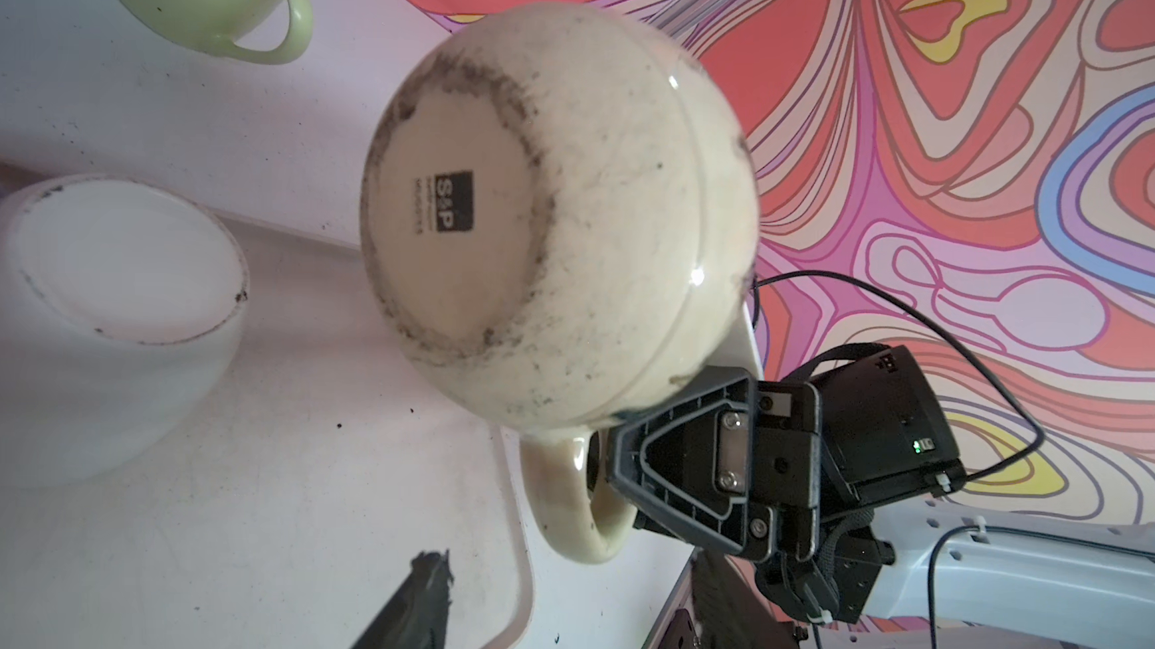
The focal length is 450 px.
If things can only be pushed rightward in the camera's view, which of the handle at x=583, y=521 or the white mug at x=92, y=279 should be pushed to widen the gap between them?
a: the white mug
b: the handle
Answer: b: the handle
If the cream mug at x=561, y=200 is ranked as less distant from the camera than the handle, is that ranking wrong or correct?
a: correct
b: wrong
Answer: a: correct
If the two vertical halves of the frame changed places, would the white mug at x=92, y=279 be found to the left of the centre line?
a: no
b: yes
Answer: a: no
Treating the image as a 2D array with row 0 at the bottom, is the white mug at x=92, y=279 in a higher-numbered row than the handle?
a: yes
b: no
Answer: a: yes
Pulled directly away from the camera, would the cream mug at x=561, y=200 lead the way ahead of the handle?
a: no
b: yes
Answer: a: no
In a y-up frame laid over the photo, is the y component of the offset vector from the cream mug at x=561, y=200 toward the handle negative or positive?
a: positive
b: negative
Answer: b: negative
